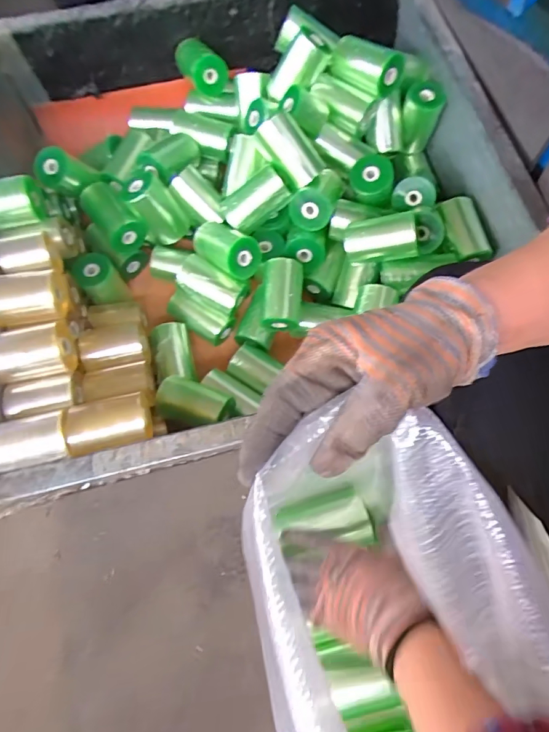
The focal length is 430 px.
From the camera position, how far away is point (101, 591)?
606 millimetres

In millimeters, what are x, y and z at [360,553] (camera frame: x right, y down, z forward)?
(79, 171, 394)

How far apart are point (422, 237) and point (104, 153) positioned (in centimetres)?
59.1

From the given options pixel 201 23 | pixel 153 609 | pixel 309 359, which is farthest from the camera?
pixel 201 23

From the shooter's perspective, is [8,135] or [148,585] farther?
[8,135]

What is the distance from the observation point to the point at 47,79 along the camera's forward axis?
0.810 meters

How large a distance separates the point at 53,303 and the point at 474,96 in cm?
73.2

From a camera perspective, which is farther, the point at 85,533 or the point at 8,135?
the point at 8,135

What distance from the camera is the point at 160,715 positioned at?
1.847 ft

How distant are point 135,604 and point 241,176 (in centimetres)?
70.7

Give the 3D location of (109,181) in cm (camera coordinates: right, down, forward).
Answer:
(-28.7, -32.1, 74.1)

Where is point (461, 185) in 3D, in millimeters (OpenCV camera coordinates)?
(324, -311, 733)

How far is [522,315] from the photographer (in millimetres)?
238

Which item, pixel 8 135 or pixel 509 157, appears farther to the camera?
pixel 8 135

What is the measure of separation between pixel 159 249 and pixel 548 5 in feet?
2.213

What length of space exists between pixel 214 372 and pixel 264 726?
0.480 metres

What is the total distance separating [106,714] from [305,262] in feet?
2.283

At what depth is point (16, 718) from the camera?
57.9 centimetres

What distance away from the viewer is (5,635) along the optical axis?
61.9cm

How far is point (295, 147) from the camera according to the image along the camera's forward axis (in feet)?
2.124

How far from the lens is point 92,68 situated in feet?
2.650

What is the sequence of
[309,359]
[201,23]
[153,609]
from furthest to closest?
[201,23]
[153,609]
[309,359]

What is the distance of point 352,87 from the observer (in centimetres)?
72.0
